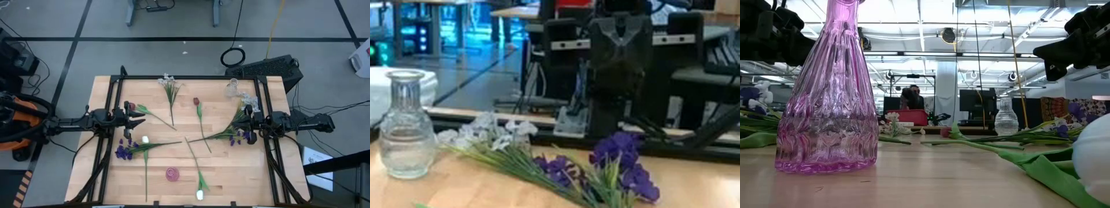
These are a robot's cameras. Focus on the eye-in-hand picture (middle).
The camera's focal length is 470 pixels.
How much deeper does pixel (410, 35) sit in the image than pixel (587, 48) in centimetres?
492.0 cm
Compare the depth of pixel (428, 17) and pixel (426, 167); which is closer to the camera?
pixel (426, 167)
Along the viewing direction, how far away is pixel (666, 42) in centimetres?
58.6 cm
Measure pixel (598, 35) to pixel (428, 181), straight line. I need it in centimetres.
27.9 cm
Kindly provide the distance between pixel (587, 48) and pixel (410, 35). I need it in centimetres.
527.3 cm
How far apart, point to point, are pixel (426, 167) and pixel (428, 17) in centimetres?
517.0 cm
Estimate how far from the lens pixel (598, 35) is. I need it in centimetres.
54.3 cm
